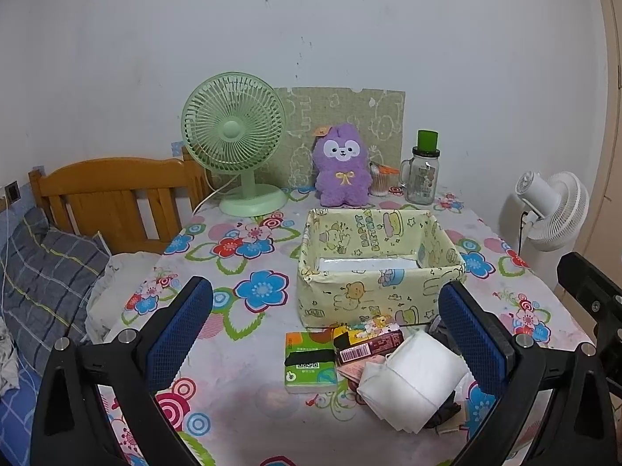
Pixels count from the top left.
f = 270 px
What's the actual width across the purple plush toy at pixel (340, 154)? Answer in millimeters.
My estimate is 126 millimeters.
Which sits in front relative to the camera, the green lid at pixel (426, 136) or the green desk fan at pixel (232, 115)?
It looks like the green desk fan is nearer.
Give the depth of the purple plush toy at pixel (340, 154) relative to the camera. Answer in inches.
I'd say 25.9 inches.
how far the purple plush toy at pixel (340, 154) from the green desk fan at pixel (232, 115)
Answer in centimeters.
28.2 centimeters
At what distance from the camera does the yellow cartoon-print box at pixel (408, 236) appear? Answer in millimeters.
422 millimeters from the camera.
